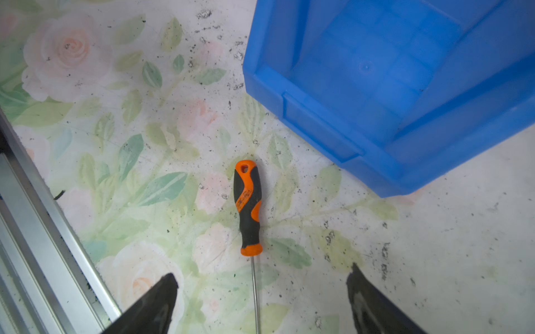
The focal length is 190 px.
How far is the screwdriver displaced sideways from the gripper fingers?

1.1 centimetres left

need to line the fingers up with the blue bin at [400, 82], which way, left or right?

Right

Tool tip moves 23 centimetres along its heading. Still short of the blue bin afterwards? Reply YES or NO.

NO

Along the approach direction, how far must the gripper still advance to reach the screwdriver?

Roughly 7.8 centimetres

